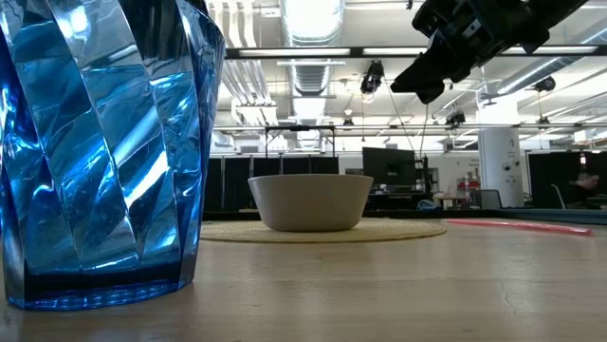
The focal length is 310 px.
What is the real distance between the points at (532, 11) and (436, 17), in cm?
12.1
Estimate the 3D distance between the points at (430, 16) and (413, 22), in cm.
2.8
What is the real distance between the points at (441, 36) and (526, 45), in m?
0.154
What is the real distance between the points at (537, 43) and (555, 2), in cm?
4.9
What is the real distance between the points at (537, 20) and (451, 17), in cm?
11.5
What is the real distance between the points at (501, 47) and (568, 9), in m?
0.103
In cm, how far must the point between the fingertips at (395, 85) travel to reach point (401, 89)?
1.4
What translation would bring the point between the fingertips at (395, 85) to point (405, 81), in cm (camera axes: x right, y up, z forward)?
0.9, 0.1, -1.3
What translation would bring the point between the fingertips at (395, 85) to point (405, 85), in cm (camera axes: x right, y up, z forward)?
1.7, 0.1, 0.9
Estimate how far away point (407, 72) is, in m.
0.392
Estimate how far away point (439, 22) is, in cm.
41.2
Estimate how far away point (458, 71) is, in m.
0.380
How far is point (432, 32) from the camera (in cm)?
43.4
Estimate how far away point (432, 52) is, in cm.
38.6
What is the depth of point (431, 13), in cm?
41.1
